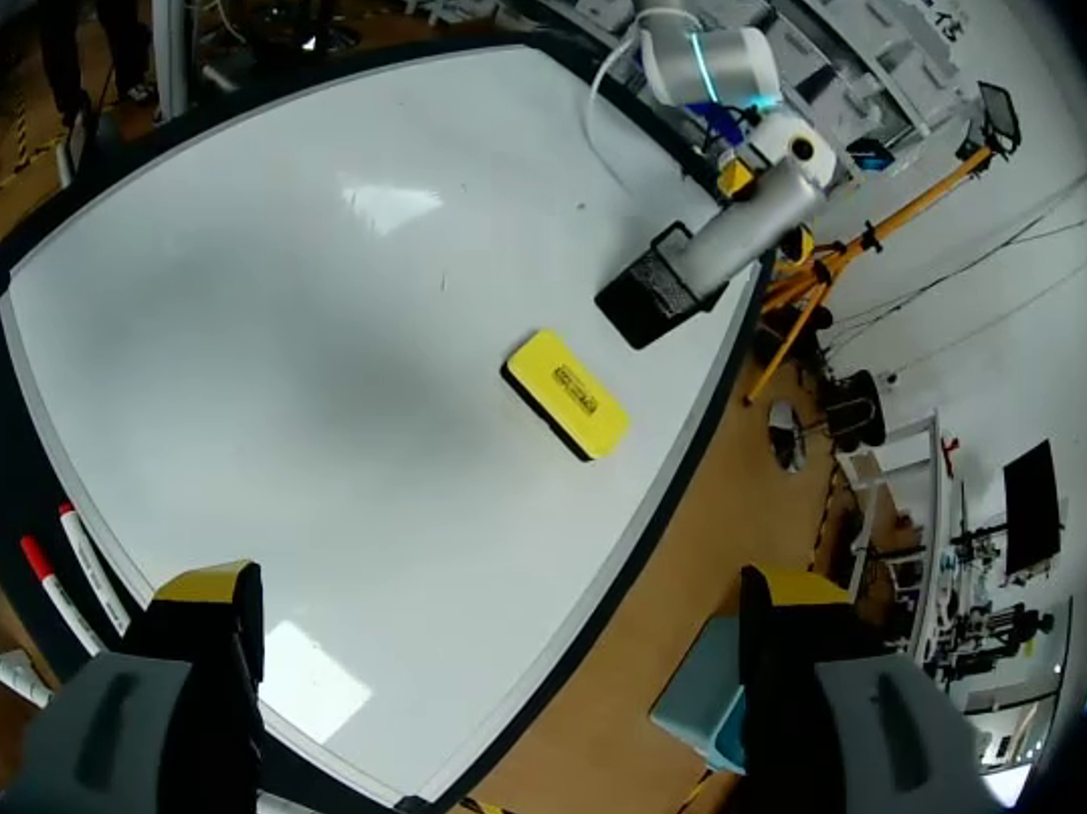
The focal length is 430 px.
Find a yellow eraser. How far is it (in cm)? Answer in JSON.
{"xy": [542, 368], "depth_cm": 33.1}
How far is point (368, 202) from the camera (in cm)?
35.4
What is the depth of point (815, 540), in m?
1.658
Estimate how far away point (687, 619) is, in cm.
123.4
